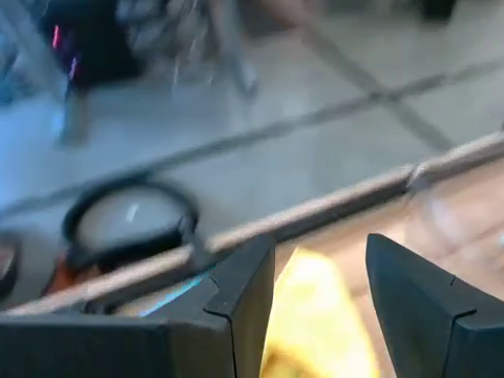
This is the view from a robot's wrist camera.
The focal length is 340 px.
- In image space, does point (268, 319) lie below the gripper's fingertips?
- Yes.
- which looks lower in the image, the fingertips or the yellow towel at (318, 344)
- The yellow towel at (318, 344).
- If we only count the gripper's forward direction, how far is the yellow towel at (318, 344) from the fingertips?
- Approx. 9.7 centimeters.
